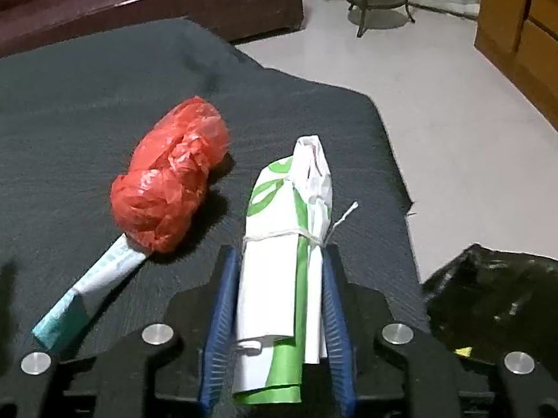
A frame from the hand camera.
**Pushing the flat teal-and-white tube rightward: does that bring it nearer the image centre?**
Yes.

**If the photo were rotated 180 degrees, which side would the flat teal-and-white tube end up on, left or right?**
Right.

